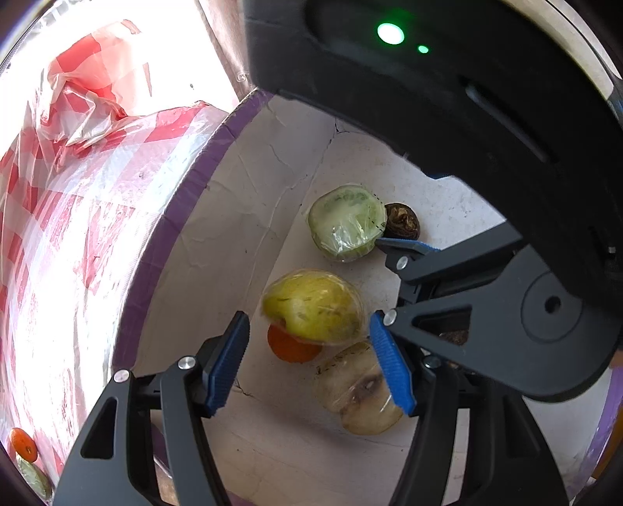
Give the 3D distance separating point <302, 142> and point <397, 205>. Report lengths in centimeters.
9.9
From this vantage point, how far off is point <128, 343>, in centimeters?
7.6
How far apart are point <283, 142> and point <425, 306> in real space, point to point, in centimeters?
15.6
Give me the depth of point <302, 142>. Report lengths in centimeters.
19.7
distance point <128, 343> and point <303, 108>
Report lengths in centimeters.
20.7
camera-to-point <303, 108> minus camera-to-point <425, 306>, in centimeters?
10.4
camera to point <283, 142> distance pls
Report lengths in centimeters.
17.2
